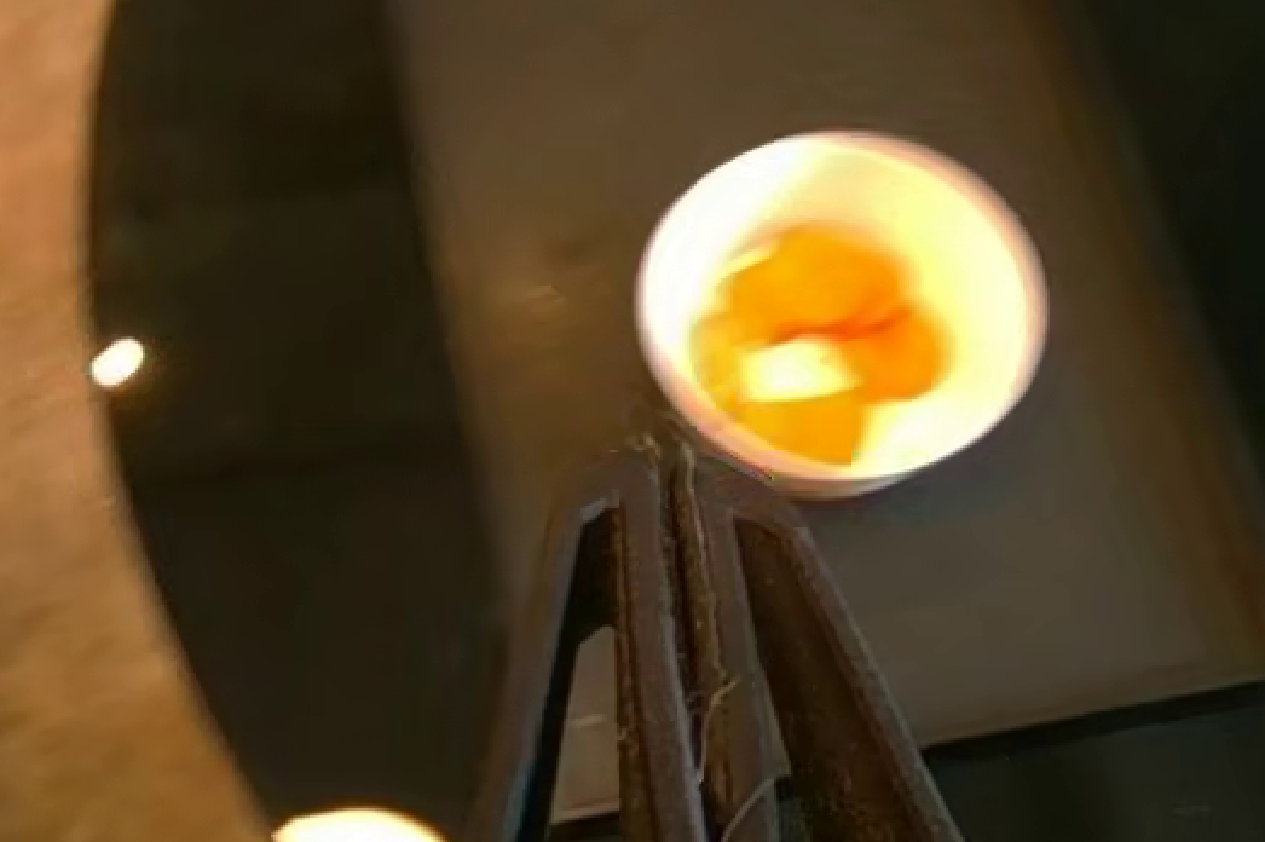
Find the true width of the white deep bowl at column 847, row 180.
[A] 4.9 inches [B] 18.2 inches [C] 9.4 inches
[A]
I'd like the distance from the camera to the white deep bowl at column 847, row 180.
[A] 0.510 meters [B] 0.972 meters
[A]
